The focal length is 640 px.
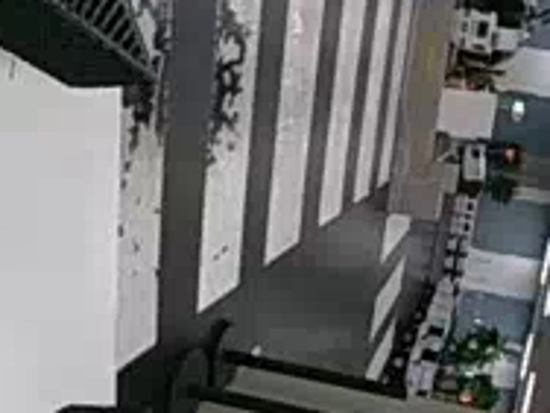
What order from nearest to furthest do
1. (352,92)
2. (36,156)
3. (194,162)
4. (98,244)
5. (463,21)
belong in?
(36,156)
(98,244)
(194,162)
(352,92)
(463,21)

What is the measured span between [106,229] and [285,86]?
2645 millimetres

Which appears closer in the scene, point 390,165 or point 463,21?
point 390,165

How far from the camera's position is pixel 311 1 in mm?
3377

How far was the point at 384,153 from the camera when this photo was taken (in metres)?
6.038

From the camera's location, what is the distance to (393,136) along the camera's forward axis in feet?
20.758

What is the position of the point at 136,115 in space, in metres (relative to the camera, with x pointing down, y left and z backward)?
(-0.276, 0.416, -2.066)

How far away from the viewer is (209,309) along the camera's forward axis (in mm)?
2821

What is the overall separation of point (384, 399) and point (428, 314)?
8.067 meters

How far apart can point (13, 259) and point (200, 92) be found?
6.335ft

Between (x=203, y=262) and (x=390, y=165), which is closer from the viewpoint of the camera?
(x=203, y=262)

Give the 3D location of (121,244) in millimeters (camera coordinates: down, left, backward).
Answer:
(124, 472, -2092)

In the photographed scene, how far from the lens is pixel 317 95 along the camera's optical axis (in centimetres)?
372.0

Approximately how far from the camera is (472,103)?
27.590 ft

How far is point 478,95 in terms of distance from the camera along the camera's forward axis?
8.340m

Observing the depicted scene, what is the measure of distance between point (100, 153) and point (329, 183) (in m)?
3.725

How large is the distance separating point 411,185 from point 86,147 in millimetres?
6273

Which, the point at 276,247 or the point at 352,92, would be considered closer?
the point at 276,247

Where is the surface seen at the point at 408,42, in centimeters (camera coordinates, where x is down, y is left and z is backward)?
(-158.5, -129.5, -611.6)

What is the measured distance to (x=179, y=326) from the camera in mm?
2588

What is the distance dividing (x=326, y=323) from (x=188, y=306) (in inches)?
96.99

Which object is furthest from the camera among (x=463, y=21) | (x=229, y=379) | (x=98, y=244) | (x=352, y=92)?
(x=463, y=21)

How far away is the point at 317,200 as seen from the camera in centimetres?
409.1
